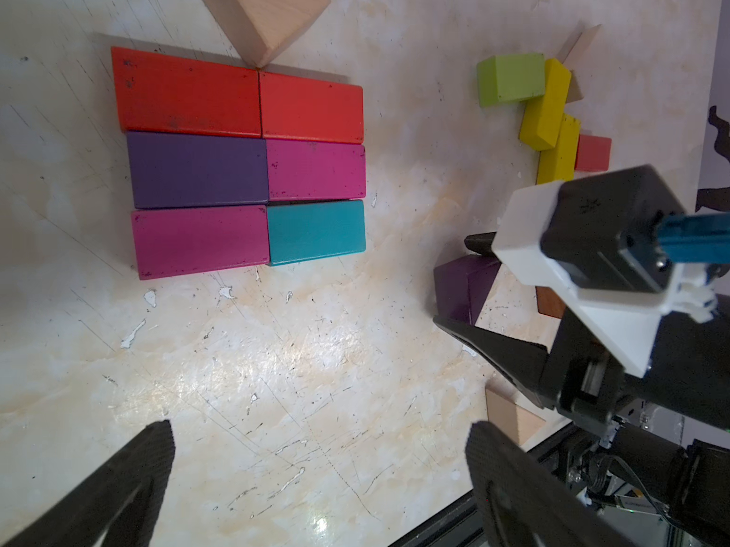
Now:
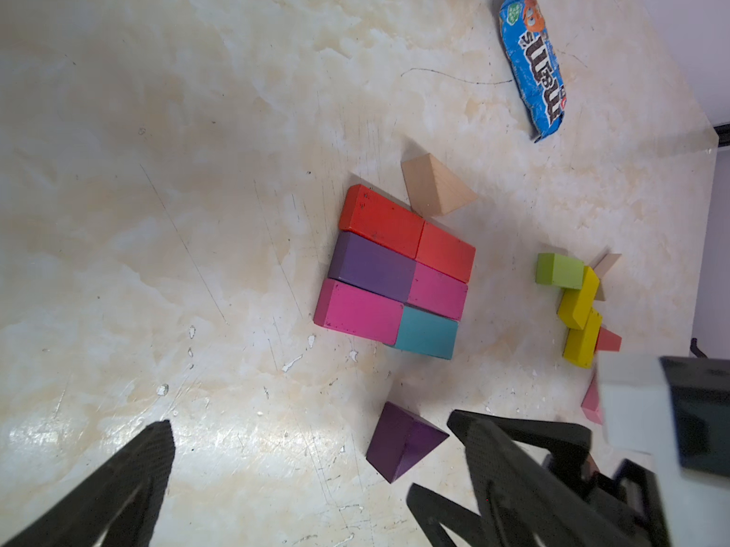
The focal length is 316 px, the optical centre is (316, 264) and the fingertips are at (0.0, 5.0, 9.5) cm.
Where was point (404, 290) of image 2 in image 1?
[259, 186]
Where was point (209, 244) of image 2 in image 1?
out of view
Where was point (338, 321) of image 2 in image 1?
[164, 264]
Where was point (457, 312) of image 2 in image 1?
[358, 187]
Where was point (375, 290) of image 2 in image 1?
[210, 202]
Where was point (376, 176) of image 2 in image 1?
[159, 26]
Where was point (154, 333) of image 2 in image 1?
out of view
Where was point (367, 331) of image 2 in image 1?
[220, 260]
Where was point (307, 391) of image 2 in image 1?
[173, 357]
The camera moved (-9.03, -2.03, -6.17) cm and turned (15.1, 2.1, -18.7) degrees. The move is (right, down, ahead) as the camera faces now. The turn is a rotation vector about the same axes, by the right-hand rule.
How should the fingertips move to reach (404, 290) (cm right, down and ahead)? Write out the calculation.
Same point in image 1: (259, 186)
Lens distortion: small
Corrected for the turn = (259, 186) rotated by (-15.1, -2.1, 18.7) degrees = (263, 254)
Disparity in x = 263 − 404 = -141 px
Pixels from centre = 263 − 316 = -53 px
Depth = (focal length × move right − pixels from centre × move ahead) ÷ disparity = (316 × (-9.03) − (-53) × (-6.17)) ÷ (-141) = (-2853.48 − 327.01) ÷ (-141) = -3180.49 ÷ (-141) = 22.6 cm
Right of the camera = (x − centre x) × depth ÷ focal length = (404 − 316) × 22.6 ÷ 316 = 6.3 cm
Down from the camera = (y − centre y) × depth ÷ focal length = (290 − 264) × 22.6 ÷ 316 = 1.9 cm
Offset = (right, down, depth) − fingertips = (6.3, 1.9, 22.6) − (0.0, 5.0, 9.5) = (6.3, -3.1, 13.1) cm
Would the fingertips close on that exact spot? no
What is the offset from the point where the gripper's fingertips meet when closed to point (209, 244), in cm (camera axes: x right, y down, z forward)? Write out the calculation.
Same point in image 1: out of view, so can't triangulate
Estimated depth ≈ 17.5 cm
Right of the camera = (x − centre x) × depth ÷ focal length = (209 − 316) × 17.5 ÷ 316 = -5.9 cm
Down from the camera = (y − centre y) × depth ÷ focal length = (244 − 264) × 17.5 ÷ 316 = -1.1 cm
Offset = (right, down, depth) − fingertips = (-5.9, -1.1, 17.5) − (0.0, 5.0, 9.5) = (-5.9, -6.1, 8.0) cm
Would the fingertips close on that exact spot? no
